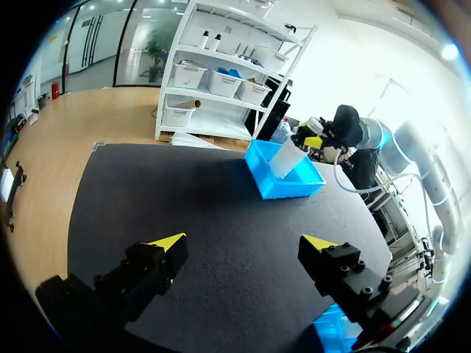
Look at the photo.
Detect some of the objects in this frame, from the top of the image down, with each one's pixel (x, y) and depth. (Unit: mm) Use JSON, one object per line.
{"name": "white metal shelf", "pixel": [224, 56], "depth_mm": 997}
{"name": "white storage bin", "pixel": [272, 60], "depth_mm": 1141}
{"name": "white storage bin", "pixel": [186, 76], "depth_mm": 1063}
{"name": "white storage bin", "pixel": [220, 84], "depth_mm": 1180}
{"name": "white storage bin", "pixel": [249, 91], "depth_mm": 1312}
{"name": "white metal shelf", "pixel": [202, 93], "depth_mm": 1183}
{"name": "brown cardboard tube", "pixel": [194, 104], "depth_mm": 1287}
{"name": "white storage bin", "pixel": [176, 117], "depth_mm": 1320}
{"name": "white metal shelf", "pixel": [202, 121], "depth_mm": 1618}
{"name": "clear plastic bottle", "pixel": [282, 132], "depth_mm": 2208}
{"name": "blue plastic bin", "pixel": [305, 179], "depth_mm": 524}

